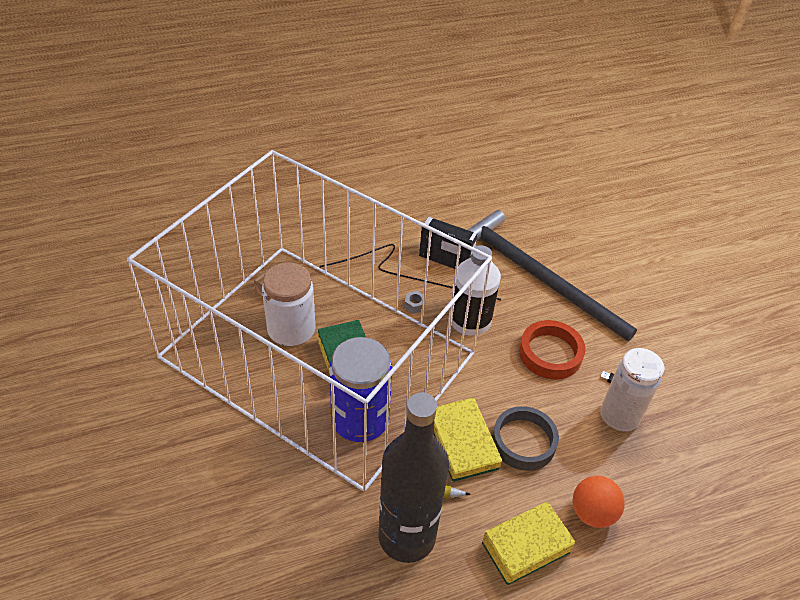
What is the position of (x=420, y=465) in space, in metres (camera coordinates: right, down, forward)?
(0.022, 0.178, 0.831)

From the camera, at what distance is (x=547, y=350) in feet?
4.022

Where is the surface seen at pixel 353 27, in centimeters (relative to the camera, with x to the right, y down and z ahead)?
(-11.3, -66.1, 186.9)

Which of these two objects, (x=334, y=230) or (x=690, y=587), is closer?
(x=690, y=587)

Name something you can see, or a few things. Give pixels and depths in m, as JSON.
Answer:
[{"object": "hammer", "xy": [549, 276], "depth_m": 1.303}, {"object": "box", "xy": [443, 246], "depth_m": 1.311}]

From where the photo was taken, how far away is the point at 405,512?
2.896ft

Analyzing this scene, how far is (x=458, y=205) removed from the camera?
4.756 feet

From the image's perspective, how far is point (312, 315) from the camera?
3.897 feet

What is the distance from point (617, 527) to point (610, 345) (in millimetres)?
315

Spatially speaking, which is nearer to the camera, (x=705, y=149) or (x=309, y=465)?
(x=309, y=465)

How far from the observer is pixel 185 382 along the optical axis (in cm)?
115.5

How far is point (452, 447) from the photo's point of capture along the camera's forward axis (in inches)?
42.20

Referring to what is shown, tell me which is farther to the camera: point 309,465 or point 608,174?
point 608,174

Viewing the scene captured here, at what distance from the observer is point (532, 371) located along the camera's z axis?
47.03 inches

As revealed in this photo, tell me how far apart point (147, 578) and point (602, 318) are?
77.4 cm

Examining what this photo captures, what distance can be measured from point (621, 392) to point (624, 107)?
85.0cm

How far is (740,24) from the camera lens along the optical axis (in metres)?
1.874

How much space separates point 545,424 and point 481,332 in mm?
195
